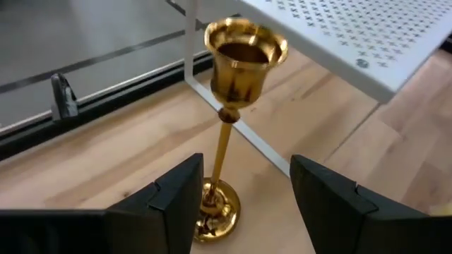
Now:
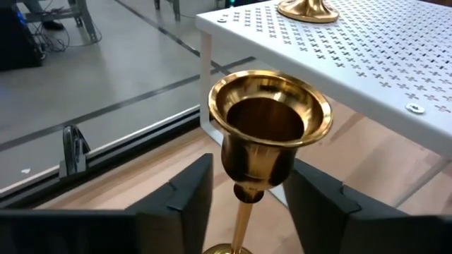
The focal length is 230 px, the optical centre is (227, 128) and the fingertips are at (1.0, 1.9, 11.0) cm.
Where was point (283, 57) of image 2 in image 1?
[263, 14]
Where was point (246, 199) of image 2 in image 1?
[226, 119]
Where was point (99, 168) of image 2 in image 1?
[90, 114]
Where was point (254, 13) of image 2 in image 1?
out of view
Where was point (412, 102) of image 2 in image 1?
[361, 58]
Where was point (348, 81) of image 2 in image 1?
[315, 38]
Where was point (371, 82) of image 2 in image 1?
[333, 40]
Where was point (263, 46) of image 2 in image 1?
[246, 2]
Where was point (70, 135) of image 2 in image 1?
[58, 82]
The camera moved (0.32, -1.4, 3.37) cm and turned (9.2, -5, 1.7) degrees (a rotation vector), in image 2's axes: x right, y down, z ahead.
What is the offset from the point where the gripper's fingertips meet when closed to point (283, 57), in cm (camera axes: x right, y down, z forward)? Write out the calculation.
Same point in image 1: (263, 14)
Lens distortion: small
Corrected for the turn = (263, 14) rotated by (-9.2, 5, -1.7) degrees = (278, 54)
Shift in x = 278 - 283 = -5 px, too small to triangulate
Estimated depth ≈ 18.9 cm
Right of the camera = (x - centre x) · depth / focal length = (283 - 227) · 18.9 / 230 = 4.6 cm
Down from the camera = (y - centre y) · depth / focal length = (57 - 128) · 18.9 / 230 = -5.8 cm
Offset = (right, down, depth) - fingertips = (4.6, -5.8, 18.9) - (1.0, 1.9, 11.0) = (3.6, -7.7, 7.9) cm
Is that point where the fingertips would close? no
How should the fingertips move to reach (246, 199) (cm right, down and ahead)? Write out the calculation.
Same point in image 1: (226, 119)
Lens distortion: small
Corrected for the turn = (226, 119) rotated by (-9.2, 5, -1.7) degrees = (246, 156)
Shift in y = 156 - 199 = -43 px
Pixels from centre = 156 - 128 = 28 px
Depth = (focal length · move down - pixels from centre · move ahead) / shift = (230 · (-1.4) - 28 · 3.37) / (-43) = (-322 - 94.36) / (-43) = -416.36 / (-43) = 9.7 cm
Right of the camera = (x - centre x) · depth / focal length = (246 - 227) · 9.7 / 230 = 0.8 cm
Down from the camera = (y - centre y) · depth / focal length = (199 - 128) · 9.7 / 230 = 3.0 cm
Offset = (right, down, depth) - fingertips = (0.8, 3.0, 9.7) - (1.0, 1.9, 11.0) = (-0.2, 1.1, -1.3) cm
Is that point where the fingertips would close? yes
